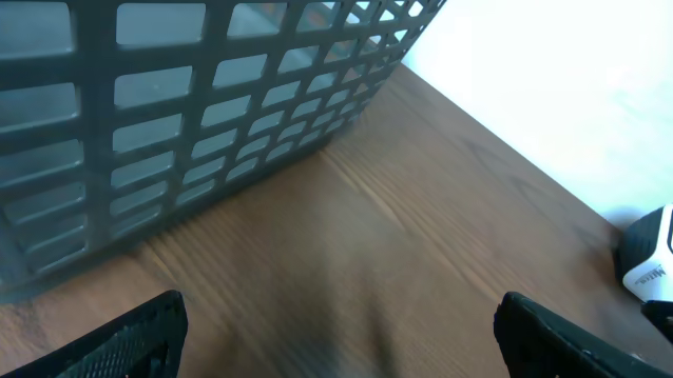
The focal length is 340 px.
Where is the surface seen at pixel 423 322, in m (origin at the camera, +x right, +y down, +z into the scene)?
(0.070, 0.108, 0.275)

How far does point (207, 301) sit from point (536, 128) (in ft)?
1.793

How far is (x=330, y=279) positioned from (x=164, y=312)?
188mm

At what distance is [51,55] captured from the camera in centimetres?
8.3

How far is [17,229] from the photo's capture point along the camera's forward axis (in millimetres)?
118

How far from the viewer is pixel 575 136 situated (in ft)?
1.708

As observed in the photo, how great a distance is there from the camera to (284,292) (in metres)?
0.242

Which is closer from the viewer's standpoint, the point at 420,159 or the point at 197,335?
the point at 197,335

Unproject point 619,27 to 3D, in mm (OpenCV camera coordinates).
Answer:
(369, -210, 439)

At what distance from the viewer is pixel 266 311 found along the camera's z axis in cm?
22.9

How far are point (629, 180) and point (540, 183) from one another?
125 mm

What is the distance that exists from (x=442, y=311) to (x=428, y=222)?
97mm

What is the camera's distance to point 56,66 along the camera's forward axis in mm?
85

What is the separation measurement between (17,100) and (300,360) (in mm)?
253

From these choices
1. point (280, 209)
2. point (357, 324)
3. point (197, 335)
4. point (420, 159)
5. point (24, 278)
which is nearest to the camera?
point (24, 278)

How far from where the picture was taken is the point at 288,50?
0.154 meters

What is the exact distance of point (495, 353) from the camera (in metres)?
0.285

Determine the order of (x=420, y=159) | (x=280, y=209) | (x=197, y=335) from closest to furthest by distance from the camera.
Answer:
(x=197, y=335) < (x=280, y=209) < (x=420, y=159)

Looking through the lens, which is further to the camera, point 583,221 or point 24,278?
point 583,221

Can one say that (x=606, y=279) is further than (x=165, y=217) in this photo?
Yes

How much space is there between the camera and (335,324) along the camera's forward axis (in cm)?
24.3

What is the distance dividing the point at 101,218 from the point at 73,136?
0.061 meters

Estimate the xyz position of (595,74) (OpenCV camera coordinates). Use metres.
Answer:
(0.363, -0.161, 0.473)
